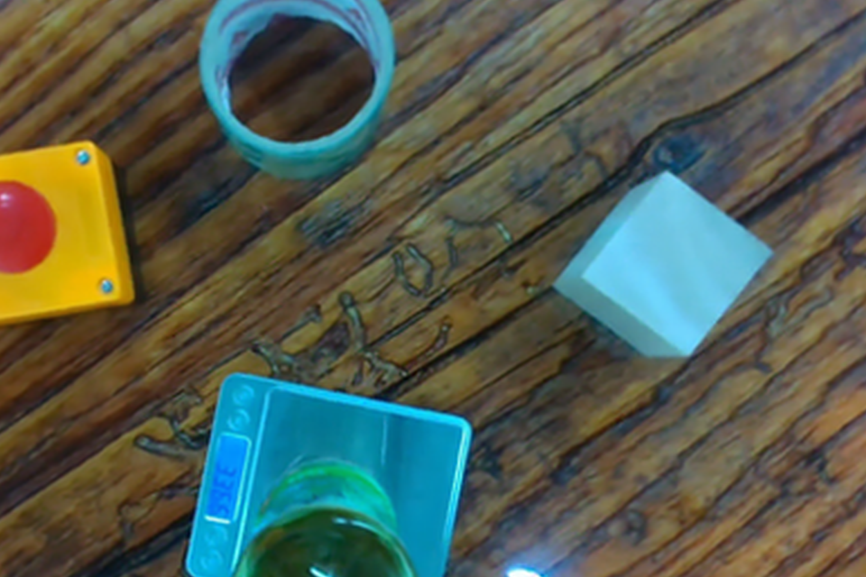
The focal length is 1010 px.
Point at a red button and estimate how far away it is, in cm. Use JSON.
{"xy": [10, 225], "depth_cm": 43.4}
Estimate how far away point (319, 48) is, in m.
0.506
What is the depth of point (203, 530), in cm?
50.4
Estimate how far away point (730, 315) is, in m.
0.503
